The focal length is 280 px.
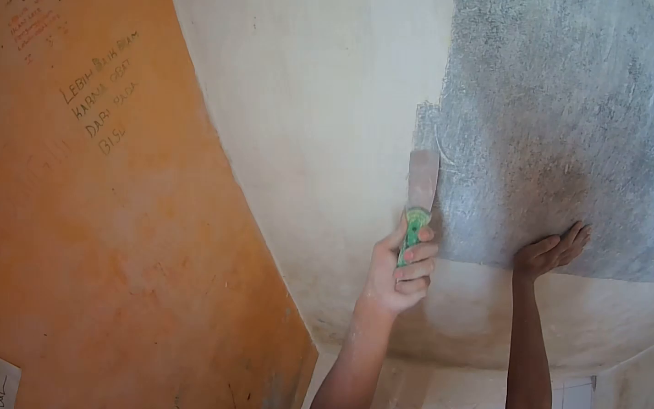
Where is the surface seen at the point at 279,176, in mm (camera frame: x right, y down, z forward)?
(-80, -48, 466)

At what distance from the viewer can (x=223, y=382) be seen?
505 millimetres

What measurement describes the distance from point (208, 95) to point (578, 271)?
775 mm

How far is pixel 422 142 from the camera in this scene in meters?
0.347

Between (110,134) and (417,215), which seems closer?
(110,134)

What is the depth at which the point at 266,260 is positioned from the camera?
2.172ft

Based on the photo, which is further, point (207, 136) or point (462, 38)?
point (207, 136)

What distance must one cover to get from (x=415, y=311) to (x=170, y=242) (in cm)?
68.2

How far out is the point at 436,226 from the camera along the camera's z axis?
448 mm

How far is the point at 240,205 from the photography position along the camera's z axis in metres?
0.532

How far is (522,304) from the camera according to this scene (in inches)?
15.57

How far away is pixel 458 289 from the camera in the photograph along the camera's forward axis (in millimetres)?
606

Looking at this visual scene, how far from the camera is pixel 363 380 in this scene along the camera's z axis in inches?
13.25

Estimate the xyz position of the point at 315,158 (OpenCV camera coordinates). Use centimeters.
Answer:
(-1.6, -6.9, 41.7)

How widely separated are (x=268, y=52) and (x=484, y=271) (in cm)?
55.9

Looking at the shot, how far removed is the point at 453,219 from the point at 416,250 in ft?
0.477

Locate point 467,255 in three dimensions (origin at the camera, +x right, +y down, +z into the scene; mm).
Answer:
(270, 96, 487)

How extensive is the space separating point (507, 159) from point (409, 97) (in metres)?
0.157

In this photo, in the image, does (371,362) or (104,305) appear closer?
(104,305)

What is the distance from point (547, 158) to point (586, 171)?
8.0 centimetres

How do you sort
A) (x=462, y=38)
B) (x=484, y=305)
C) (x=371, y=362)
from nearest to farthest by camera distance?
(x=462, y=38) → (x=371, y=362) → (x=484, y=305)

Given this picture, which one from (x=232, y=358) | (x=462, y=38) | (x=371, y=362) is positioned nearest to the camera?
(x=462, y=38)

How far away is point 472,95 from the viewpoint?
276 millimetres
